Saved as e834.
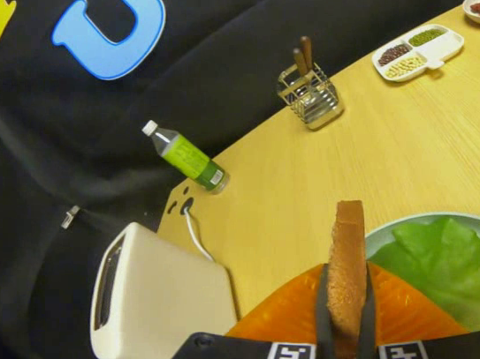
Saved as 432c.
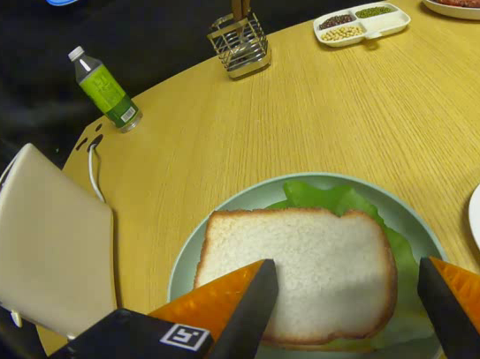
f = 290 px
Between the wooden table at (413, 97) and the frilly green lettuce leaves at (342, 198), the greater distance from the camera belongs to the wooden table.
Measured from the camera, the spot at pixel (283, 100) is 35.9 cm away.
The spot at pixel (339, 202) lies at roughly 20.8 cm from the camera.
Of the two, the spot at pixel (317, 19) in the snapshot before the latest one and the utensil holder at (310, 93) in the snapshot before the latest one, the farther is the spot at pixel (317, 19) in the snapshot before the latest one.
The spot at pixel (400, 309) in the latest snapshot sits 13.6 cm from the camera.
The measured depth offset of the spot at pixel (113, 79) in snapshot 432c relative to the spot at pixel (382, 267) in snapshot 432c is 35.2 cm.
